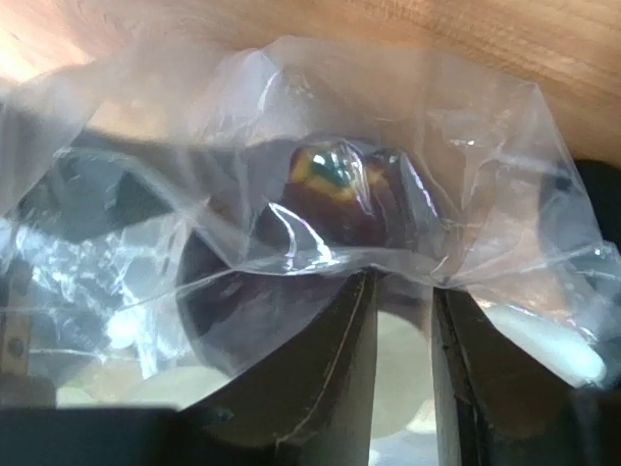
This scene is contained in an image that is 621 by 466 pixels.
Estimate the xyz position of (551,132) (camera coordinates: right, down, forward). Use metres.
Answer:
(0.048, -0.020, 0.126)

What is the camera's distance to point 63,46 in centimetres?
30.9

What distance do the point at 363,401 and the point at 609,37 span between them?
0.243 feet

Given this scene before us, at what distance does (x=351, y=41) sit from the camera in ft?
0.51

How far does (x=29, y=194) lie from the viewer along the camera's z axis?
198 millimetres

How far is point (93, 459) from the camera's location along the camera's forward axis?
0.04 m

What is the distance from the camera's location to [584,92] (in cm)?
11.5

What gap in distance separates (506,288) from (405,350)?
0.03 metres

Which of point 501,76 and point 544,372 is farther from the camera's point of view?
point 501,76

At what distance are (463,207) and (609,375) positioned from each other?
49 mm

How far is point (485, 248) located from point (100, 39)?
0.631ft

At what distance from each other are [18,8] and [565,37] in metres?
0.27

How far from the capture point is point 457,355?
0.10m

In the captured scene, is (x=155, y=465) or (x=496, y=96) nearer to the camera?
(x=155, y=465)

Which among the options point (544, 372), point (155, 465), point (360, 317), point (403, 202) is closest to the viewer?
point (155, 465)

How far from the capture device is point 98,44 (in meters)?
0.27

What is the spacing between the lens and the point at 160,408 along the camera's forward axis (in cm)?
3.7

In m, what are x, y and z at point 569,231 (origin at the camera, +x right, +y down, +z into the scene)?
(0.053, 0.000, 0.129)

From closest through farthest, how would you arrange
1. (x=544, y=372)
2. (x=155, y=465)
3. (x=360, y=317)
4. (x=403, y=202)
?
(x=155, y=465)
(x=544, y=372)
(x=360, y=317)
(x=403, y=202)

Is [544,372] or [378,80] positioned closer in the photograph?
[544,372]

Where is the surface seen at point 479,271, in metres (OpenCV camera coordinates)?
(0.037, 0.009, 0.141)

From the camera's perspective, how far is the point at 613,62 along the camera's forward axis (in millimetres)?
106

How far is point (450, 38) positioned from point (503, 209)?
38 millimetres
